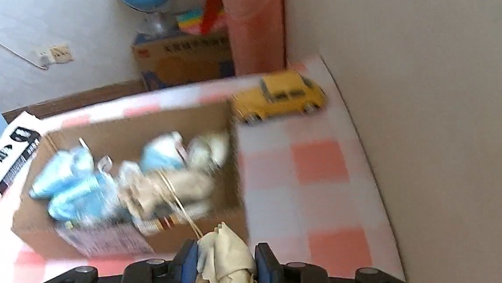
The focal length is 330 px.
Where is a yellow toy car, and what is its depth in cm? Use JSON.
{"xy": [283, 93], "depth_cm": 37.4}
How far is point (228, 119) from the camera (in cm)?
34.1
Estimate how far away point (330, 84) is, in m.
0.430
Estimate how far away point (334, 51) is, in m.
0.414
